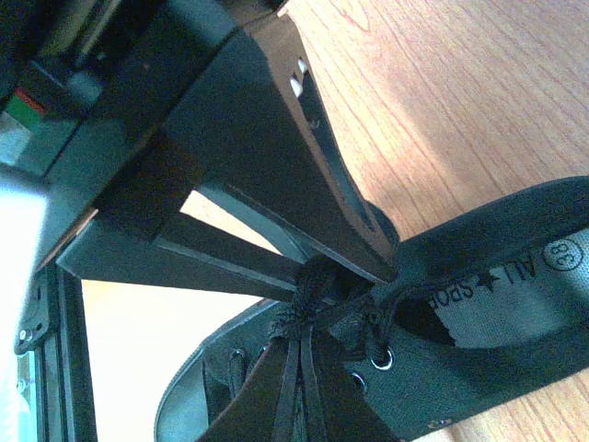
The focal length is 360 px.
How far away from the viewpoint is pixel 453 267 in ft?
0.429

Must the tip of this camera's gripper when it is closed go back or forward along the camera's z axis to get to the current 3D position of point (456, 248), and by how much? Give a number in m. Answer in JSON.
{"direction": "forward", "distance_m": 0.039}

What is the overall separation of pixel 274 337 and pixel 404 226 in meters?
0.125

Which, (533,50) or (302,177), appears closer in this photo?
(302,177)

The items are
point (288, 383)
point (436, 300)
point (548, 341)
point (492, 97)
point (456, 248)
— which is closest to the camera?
point (288, 383)

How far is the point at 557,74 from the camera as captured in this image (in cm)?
16.8

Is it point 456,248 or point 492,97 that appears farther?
point 492,97

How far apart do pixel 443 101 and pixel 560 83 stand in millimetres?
51

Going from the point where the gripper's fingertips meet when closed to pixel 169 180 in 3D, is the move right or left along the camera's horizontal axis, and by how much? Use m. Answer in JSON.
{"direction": "left", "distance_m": 0.028}

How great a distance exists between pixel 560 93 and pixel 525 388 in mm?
133

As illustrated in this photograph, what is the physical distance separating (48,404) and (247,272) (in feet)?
1.165

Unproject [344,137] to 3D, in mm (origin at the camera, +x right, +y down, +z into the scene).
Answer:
(30, -51, 221)

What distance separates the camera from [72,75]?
56 millimetres

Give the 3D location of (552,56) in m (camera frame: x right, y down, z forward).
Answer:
(0.123, -0.078, 0.170)

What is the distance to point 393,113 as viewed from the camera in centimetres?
20.8

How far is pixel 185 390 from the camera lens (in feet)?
0.610

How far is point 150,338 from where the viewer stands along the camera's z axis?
0.274 meters

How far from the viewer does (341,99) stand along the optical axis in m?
0.229

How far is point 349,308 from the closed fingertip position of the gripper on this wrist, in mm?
22

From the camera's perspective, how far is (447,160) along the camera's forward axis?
18.6 cm

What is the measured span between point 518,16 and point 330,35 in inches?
4.42

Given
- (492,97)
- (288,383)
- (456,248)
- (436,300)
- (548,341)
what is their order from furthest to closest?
(492,97) > (436,300) > (456,248) > (548,341) > (288,383)

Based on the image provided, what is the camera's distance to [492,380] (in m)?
0.111

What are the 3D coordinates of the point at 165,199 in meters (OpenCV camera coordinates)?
(-0.027, -0.004, 0.076)

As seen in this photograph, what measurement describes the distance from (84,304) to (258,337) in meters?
0.231

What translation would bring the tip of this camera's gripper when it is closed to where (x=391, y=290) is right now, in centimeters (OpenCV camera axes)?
(3.6, -0.7, 4.3)

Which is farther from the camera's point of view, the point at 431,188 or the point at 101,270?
the point at 431,188
